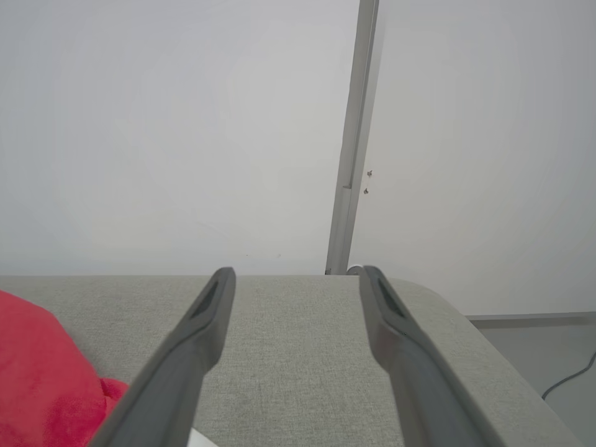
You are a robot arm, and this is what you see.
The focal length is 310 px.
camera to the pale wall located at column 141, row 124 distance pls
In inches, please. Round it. approximately 19 in
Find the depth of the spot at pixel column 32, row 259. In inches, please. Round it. approximately 21 in
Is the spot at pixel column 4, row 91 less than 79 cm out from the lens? yes
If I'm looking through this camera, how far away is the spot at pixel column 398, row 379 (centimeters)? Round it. approximately 7 cm
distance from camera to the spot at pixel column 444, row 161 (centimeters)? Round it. approximately 68 cm
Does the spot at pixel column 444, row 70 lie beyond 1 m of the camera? no
